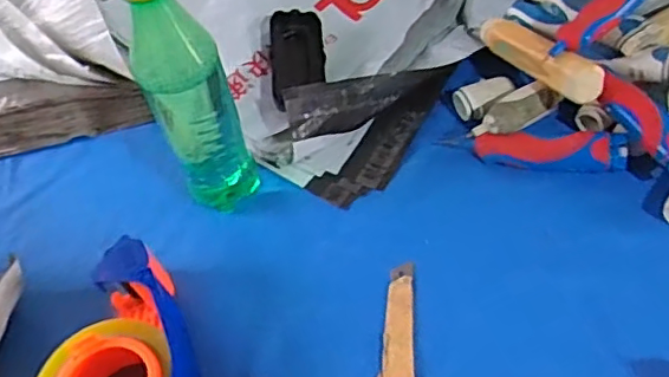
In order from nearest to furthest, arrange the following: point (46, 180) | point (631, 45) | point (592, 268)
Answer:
point (592, 268)
point (631, 45)
point (46, 180)

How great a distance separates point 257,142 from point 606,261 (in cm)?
32.5

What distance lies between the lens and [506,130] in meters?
0.570

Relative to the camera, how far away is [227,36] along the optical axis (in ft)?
2.261

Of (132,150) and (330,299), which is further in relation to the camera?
(132,150)

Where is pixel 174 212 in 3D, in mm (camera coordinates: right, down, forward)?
(-140, 21, 600)

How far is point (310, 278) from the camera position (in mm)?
550

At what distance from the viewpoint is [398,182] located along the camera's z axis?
0.593 meters

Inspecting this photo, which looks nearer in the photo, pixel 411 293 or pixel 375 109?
pixel 411 293

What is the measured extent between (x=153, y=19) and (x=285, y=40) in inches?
9.49

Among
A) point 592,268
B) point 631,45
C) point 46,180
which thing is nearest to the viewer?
point 592,268

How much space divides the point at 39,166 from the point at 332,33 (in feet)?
1.023

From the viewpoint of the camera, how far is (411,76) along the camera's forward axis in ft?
2.105

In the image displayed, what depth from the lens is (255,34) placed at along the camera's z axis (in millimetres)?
685

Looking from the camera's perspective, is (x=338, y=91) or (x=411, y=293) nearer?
(x=411, y=293)

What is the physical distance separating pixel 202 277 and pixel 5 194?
8.68 inches

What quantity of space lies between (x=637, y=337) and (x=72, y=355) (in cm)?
40.5

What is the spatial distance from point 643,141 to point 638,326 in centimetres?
15.6

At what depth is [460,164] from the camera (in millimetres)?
590

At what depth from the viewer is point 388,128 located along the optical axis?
24.75 inches

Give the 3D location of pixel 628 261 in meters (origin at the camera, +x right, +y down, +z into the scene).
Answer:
(0.229, 0.057, 0.513)

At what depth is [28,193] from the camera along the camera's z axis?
63.5cm

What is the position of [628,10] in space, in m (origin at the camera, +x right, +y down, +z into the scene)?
(0.257, -0.156, 0.571)
